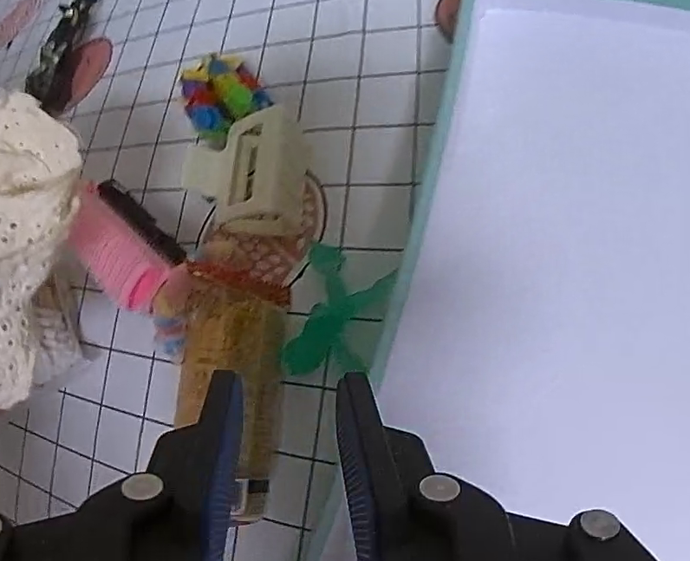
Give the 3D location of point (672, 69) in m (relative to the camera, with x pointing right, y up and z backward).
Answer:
(0.150, 0.089, -0.193)

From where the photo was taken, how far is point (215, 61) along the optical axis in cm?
23.6

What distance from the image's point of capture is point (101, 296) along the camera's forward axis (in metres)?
0.265

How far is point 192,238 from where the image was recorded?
254 mm

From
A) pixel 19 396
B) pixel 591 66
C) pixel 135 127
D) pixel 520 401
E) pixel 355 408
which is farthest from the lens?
pixel 135 127

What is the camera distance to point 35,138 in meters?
0.151

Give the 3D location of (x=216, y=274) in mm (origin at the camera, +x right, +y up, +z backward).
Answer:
(-49, 2, -201)

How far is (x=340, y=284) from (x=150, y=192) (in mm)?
127

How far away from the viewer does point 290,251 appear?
0.235 metres

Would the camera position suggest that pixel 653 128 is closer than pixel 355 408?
No

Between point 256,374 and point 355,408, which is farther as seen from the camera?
point 256,374

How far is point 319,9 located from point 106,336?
0.213 metres

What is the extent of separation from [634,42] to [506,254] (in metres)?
0.121

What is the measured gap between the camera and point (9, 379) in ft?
0.501

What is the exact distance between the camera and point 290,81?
261 mm

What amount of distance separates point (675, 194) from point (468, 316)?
0.099 metres

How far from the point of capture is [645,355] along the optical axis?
6.82 inches

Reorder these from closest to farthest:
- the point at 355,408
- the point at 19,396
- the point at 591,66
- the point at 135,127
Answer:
the point at 355,408
the point at 19,396
the point at 591,66
the point at 135,127

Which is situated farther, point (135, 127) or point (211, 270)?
point (135, 127)

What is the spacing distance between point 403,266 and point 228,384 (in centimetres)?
9.1

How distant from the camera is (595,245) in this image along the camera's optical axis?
190mm

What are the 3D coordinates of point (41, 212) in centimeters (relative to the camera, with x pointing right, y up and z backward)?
(-9.3, 2.0, -14.4)
